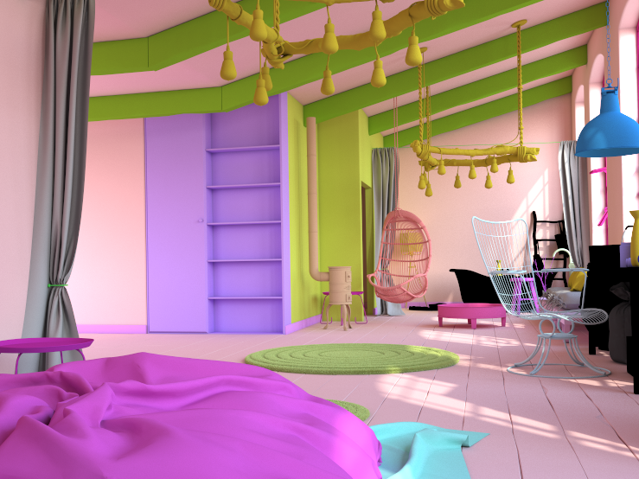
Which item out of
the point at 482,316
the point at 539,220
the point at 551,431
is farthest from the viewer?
the point at 539,220

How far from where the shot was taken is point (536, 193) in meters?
14.1

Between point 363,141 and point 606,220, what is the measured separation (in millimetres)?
3805

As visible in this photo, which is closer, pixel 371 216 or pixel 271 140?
pixel 271 140

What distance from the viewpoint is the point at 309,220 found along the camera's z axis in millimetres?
10168

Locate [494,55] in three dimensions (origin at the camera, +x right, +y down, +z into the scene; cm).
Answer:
(227, -240, 1021)

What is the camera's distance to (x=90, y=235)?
9.99 m

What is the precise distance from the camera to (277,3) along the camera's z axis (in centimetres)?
572

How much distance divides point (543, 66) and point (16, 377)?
10.7m

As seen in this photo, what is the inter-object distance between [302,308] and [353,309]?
1.34 m

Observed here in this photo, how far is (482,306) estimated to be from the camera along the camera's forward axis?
1067cm

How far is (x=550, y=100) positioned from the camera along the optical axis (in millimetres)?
14137

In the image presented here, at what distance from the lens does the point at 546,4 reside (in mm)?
9367

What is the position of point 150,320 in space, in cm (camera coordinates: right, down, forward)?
(-218, 104, 976)

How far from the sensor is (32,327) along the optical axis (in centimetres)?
488

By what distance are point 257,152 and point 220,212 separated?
0.91 meters

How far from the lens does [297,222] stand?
10227 mm

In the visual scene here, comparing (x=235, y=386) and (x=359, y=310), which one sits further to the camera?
(x=359, y=310)

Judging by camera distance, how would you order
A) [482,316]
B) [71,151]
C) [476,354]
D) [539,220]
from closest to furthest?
[71,151], [476,354], [482,316], [539,220]

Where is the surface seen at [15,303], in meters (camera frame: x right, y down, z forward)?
(-1.94, 0.41, 4.77)

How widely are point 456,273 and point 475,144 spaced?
263 cm

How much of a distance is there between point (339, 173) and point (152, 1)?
570 cm

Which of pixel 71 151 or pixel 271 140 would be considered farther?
pixel 271 140
